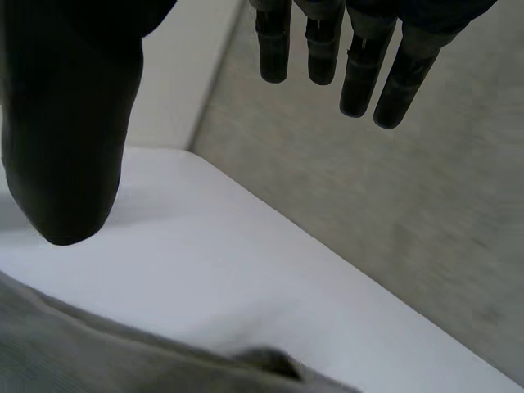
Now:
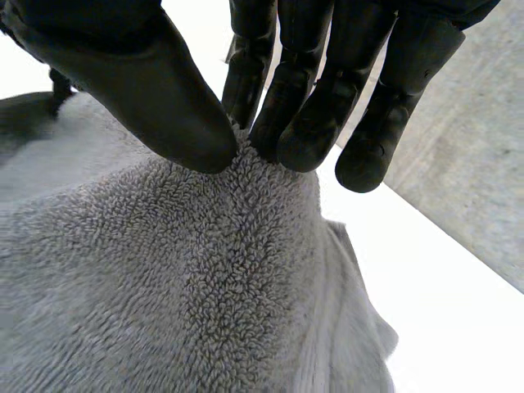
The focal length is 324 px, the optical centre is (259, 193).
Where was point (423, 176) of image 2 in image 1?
[387, 258]
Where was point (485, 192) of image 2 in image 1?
[441, 272]
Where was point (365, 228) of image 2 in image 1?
[349, 317]
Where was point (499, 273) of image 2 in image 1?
[465, 344]
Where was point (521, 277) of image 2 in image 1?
[483, 346]
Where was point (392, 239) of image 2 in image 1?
[373, 325]
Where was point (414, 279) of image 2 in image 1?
[401, 365]
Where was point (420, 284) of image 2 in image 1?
[407, 370]
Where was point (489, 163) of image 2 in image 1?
[440, 246]
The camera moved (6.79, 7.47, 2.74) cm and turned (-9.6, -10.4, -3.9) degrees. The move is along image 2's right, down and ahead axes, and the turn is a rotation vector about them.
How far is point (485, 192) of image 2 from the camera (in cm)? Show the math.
Same point in image 1: (441, 272)
Lens distortion: small
With the camera's turn undone = (441, 272) rotated by (9.6, 10.4, 3.9) degrees = (516, 238)
Shift in y = 238 - 192 = 46 px
Pixels from centre = 238 - 193 = 45 px
Depth = (focal length * move down - pixels from centre * move ahead) / shift = (324 * 7.47 - 45 * 2.74) / 46 = (2420.28 - 123.3) / 46 = 2296.98 / 46 = 49.9 cm
